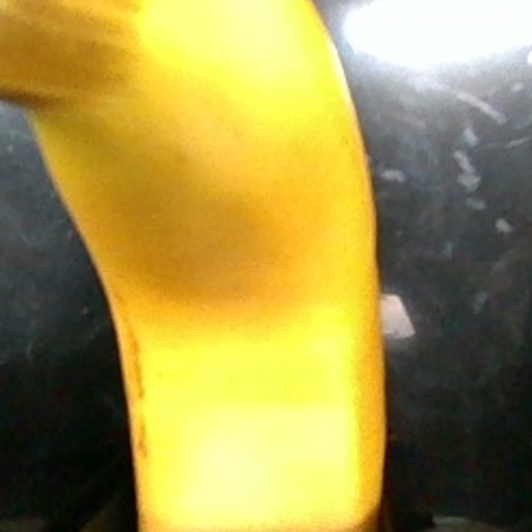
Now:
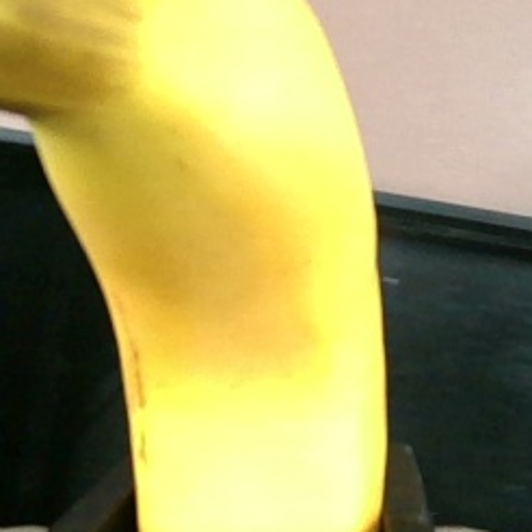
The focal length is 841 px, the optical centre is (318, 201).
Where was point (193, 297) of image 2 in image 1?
moved
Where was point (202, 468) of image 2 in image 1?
moved
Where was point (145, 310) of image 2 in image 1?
moved
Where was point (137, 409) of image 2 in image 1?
moved
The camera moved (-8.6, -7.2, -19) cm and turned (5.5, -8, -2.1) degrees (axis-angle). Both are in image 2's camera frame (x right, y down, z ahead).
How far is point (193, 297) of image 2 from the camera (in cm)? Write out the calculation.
In image 1: it moved, so can't triangulate
Depth by eye: about 10.9 cm
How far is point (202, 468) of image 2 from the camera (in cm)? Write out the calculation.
In image 1: it moved, so can't triangulate
Depth by eye: about 11.7 cm
